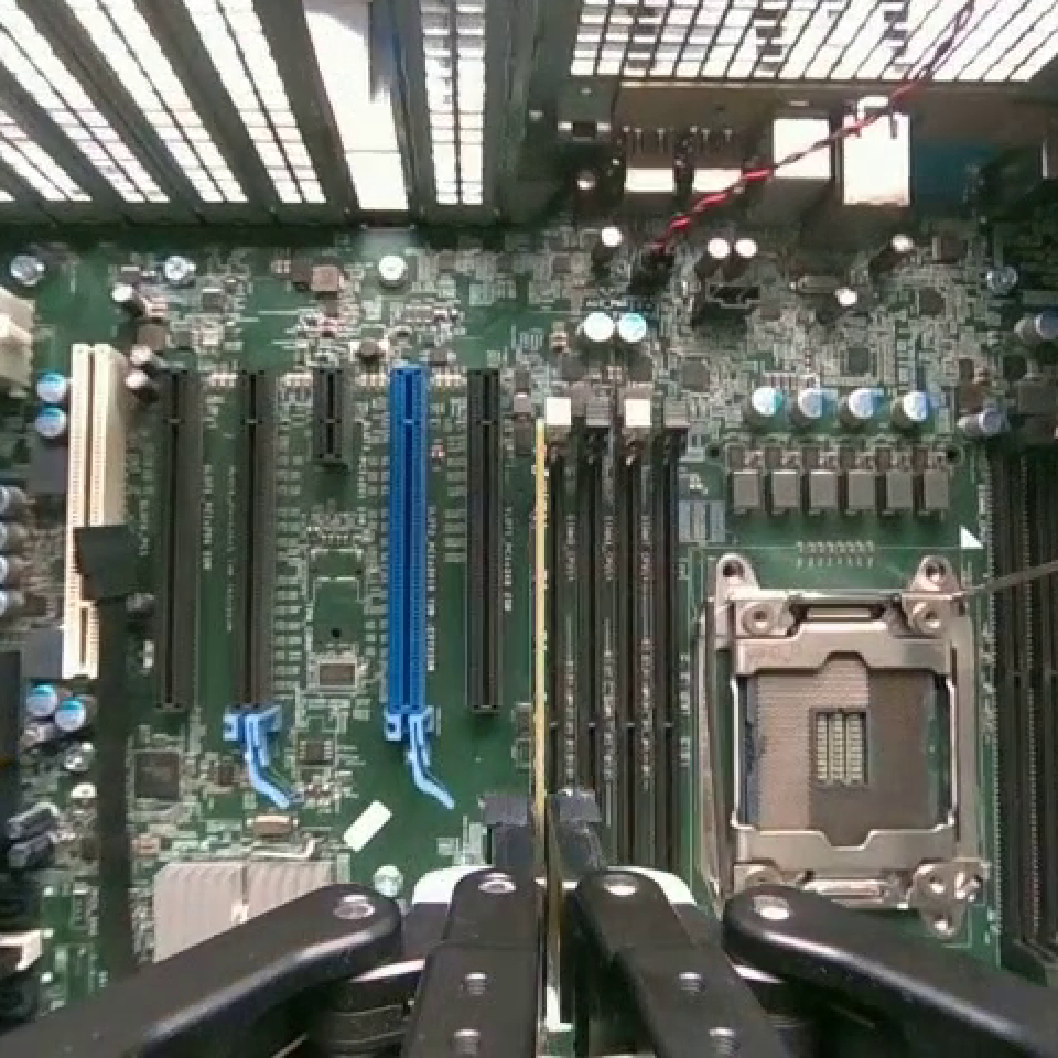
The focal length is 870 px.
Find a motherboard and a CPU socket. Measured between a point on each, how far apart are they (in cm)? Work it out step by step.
Motherboard: pixel (508, 519), depth ≈ 23.5 cm
CPU socket: pixel (836, 693), depth ≈ 23.2 cm
Difference in the image plane ≈ 10.0 cm
Depth difference = 23.5 − 23.2 = 0.3 cm
Straight-line distance = √(difference in the image plane² + depth difference²) = √(10.0² + 0.3²) = 10.0 cm
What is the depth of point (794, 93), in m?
0.210
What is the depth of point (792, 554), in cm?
23.7
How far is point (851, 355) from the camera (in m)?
0.240
